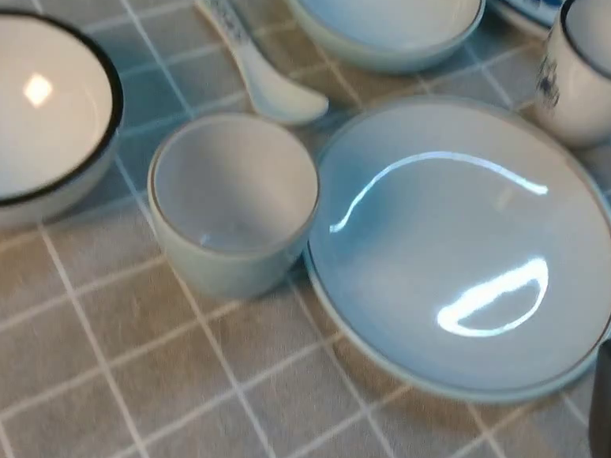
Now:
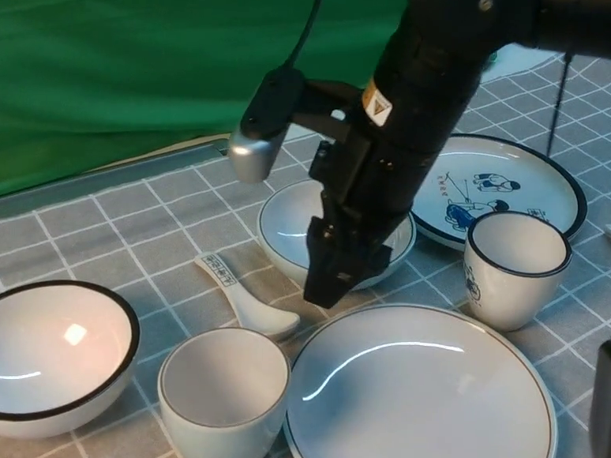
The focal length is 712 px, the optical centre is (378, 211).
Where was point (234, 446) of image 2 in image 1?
[244, 272]
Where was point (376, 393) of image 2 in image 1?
[415, 210]
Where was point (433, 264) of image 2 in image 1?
[493, 45]
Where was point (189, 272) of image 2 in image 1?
[186, 17]
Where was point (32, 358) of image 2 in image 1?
out of view
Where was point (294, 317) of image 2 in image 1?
[320, 99]
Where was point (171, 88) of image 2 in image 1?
out of view
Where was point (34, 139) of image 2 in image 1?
out of view
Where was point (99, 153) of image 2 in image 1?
out of view
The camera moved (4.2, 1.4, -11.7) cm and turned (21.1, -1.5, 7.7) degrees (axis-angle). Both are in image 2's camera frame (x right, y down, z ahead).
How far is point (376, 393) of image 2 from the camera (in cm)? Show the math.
Same point in image 1: (415, 210)
Lens distortion: small
With the camera's turn undone = (415, 210) rotated by (-21.1, 1.5, -7.7) degrees = (455, 477)
Shift in y = 477 - 393 = 84 px
Pixels from centre = 477 - 211 = 266 px
Depth = (focal length × move down - pixels from centre × move ahead) / shift = (712 × 1.4 - 266 × (-11.7)) / 84 = (996.8 - (-3112.2)) / 84 = 4109 / 84 = 48.9 cm
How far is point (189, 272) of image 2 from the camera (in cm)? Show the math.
Same point in image 1: (186, 17)
Lens distortion: small
With the camera's turn undone = (186, 17) rotated by (-21.1, 1.5, -7.7) degrees = (204, 309)
Shift in y = 309 - 272 = 37 px
Pixels from centre = 309 - 211 = 98 px
Depth = (focal length × move down - pixels from centre × move ahead) / shift = (712 × 1.4 - 98 × (-11.7)) / 37 = (996.8 - (-1146.6)) / 37 = 2143.4 / 37 = 57.9 cm
